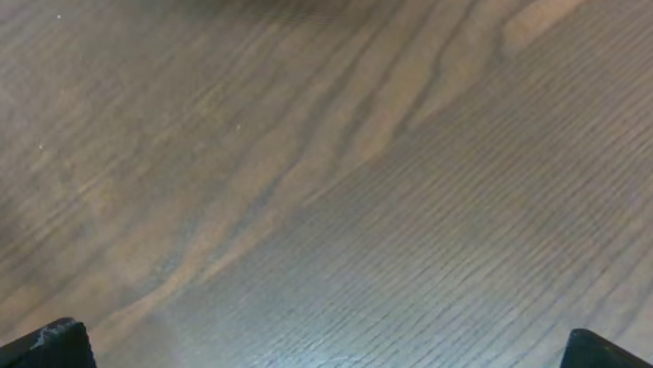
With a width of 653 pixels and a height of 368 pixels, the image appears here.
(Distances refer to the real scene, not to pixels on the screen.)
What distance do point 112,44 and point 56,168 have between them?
3.24 inches

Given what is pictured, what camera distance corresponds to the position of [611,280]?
0.280m

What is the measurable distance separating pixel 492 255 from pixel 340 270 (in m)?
0.087

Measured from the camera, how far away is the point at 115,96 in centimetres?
29.3

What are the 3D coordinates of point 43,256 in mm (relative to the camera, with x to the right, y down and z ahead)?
(-172, 44, 293)

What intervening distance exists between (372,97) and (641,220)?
0.168m

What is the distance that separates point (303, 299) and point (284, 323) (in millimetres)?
18

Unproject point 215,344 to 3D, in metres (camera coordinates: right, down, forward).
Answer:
(-0.066, 0.095, 0.289)

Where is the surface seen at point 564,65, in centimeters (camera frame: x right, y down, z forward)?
(13.7, -6.8, 28.3)

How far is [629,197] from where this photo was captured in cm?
28.0

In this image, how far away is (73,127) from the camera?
29.4 cm

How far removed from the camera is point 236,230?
28.9cm

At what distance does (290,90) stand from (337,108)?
0.097 ft

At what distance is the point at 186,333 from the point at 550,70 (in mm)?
262

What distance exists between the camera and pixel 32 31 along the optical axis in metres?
0.295

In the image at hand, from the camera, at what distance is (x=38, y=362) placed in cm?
8.0

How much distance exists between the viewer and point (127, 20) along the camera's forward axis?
29.3 centimetres

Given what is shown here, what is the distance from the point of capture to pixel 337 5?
11.35 inches
